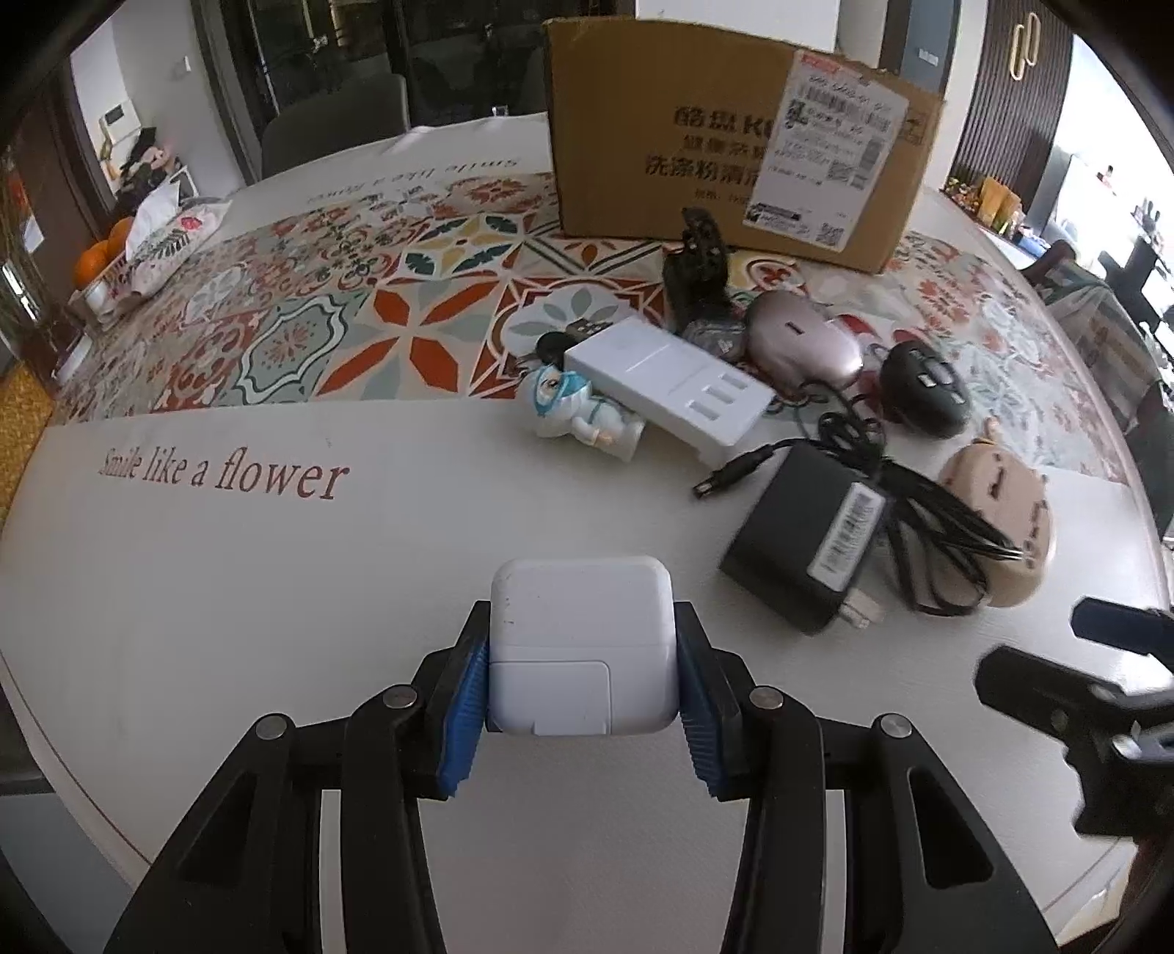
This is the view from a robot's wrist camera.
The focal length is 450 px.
Would the grey mouse need a longer hook than the white charger cube located at (x=580, y=634) to pull it in to the camera?
=> yes
From the camera's view, the white charger cube located at (x=580, y=634) is not on which side of the grey mouse: right or left?
=> right
In standard image coordinates, where y grows downward, which of the black power adapter or the grey mouse has the smaller y value?
=> the grey mouse
Leave the rightmost of the two items and take the other. Which one gets taken, the grey mouse or the white charger cube located at (x=580, y=634)?
=> the white charger cube
If the photo were rotated 180 degrees, which side would the black power adapter end up on, left or right?
=> left
